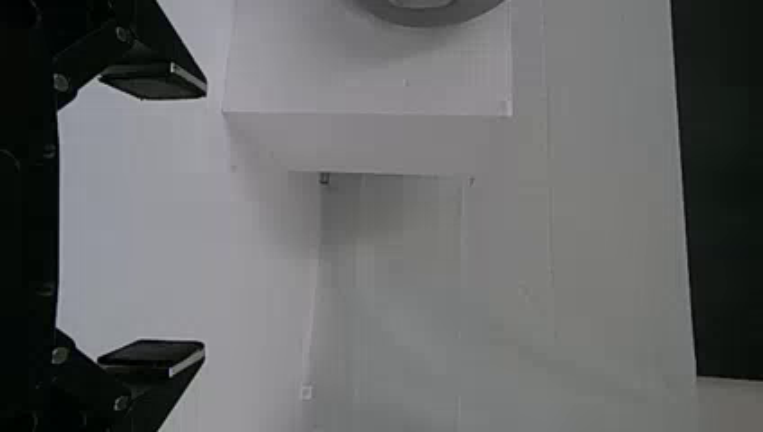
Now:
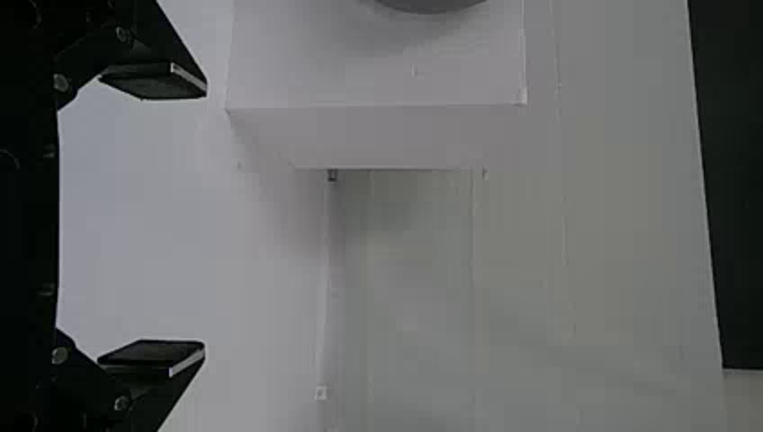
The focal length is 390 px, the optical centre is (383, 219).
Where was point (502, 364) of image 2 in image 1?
[486, 367]
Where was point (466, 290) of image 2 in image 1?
[453, 294]
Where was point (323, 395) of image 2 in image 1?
[308, 394]
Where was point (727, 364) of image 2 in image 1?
[701, 372]
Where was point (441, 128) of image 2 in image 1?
[431, 137]
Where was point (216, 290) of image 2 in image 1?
[208, 287]
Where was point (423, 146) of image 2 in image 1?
[413, 153]
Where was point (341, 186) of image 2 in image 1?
[333, 189]
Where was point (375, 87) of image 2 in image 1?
[367, 95]
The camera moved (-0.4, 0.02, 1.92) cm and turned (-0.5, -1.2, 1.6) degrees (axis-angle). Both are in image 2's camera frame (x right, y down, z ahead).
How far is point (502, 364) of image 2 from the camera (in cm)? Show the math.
In image 1: (486, 367)
Lens distortion: small
Without the rotation = (486, 367) rotated by (0.5, 1.2, -1.6) degrees = (499, 361)
Disparity in x = 499 - 502 = -3 px, too small to triangulate
Depth by eye ~ 94.6 cm
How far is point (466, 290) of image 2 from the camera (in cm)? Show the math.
In image 1: (453, 294)
Lens distortion: small
Without the rotation = (453, 294) rotated by (0.5, 1.2, -1.6) degrees = (463, 289)
Disparity in x = 463 - 466 = -3 px, too small to triangulate
Depth by eye ~ 98.2 cm
